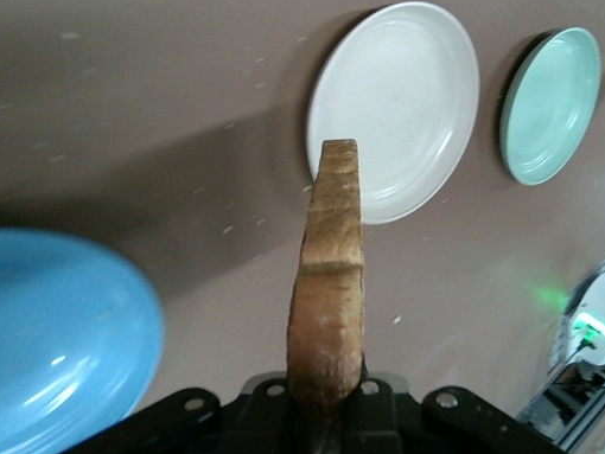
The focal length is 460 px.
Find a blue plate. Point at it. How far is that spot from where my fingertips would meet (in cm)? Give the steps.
Where the fingertips would meet: pixel (332, 352), depth ≈ 16.4 cm
Blue plate: pixel (551, 100), depth ≈ 60.0 cm
Ahead = object depth - fingertip depth = 60.0 - 16.4 = 43.6 cm
Right of the fingertips ≈ 25.9 cm
Down from the fingertips ≈ -16.6 cm
Total distance = sqrt(ahead^2 + right^2 + down^2) = sqrt(43.6^2 + 25.9^2 + (-16.6)^2) = 53.4 cm
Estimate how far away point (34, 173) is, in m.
0.266
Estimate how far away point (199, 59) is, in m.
0.304
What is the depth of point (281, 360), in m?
0.455
